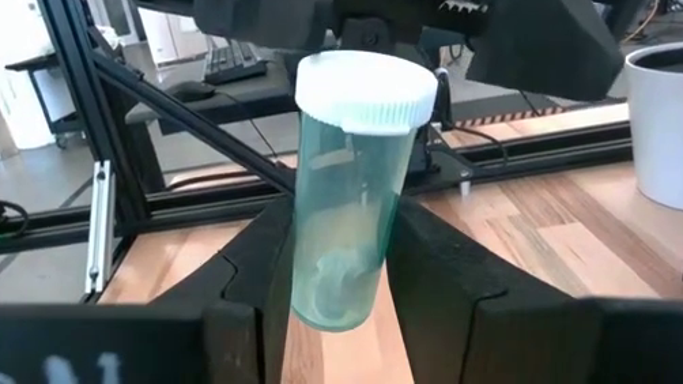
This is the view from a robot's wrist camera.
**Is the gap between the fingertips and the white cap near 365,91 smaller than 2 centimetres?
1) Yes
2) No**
2) No

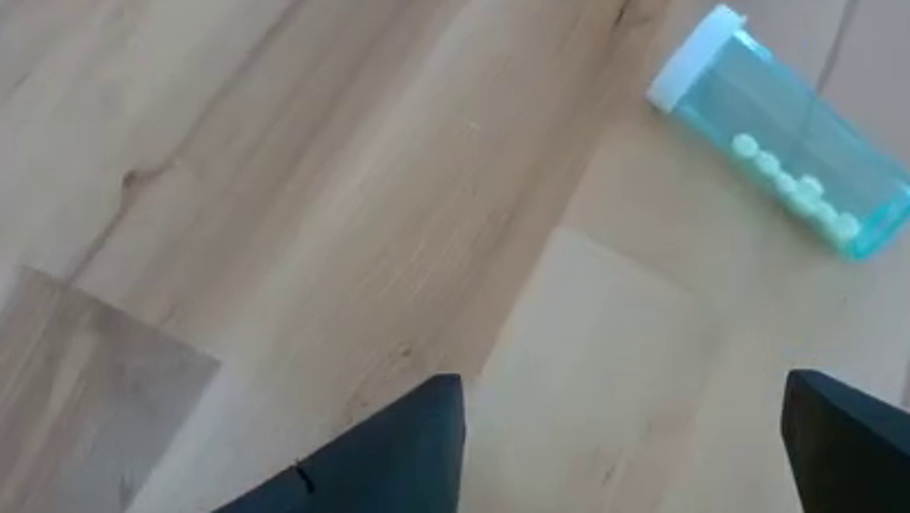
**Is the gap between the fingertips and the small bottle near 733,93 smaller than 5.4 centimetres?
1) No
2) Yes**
1) No

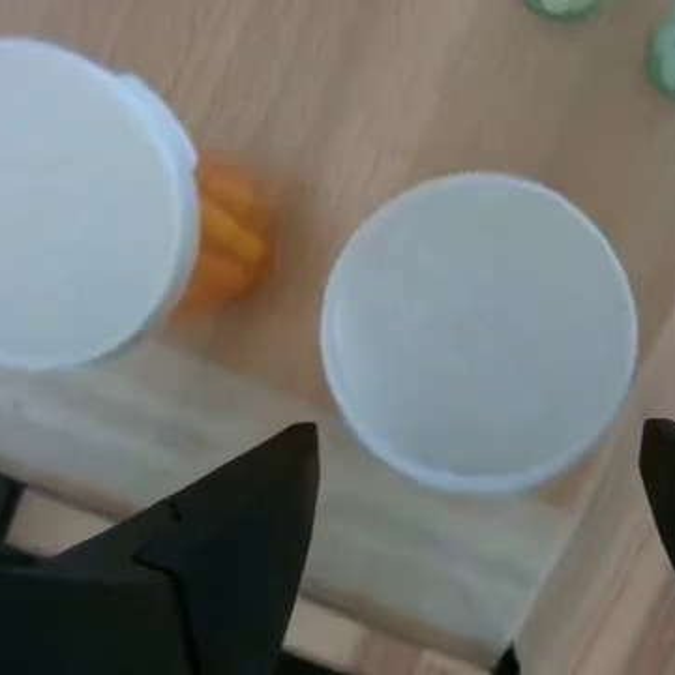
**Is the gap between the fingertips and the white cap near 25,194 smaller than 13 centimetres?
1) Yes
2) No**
1) Yes

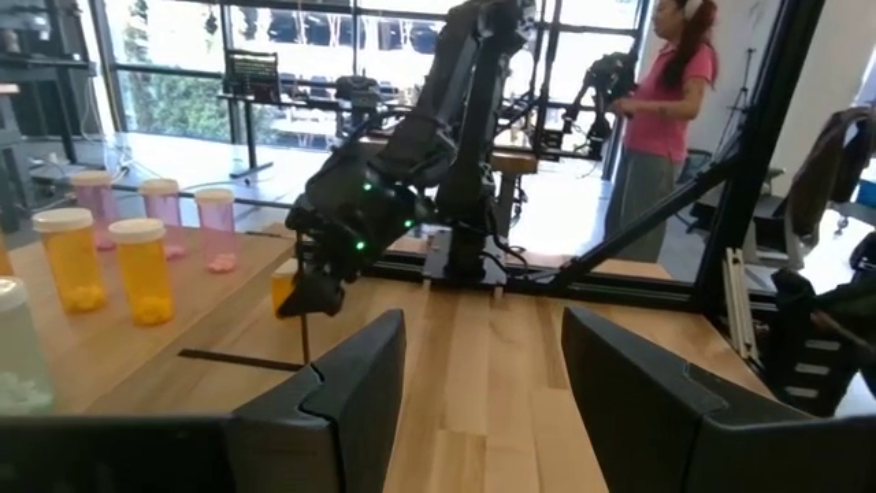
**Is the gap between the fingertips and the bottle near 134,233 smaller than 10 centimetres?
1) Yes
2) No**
2) No

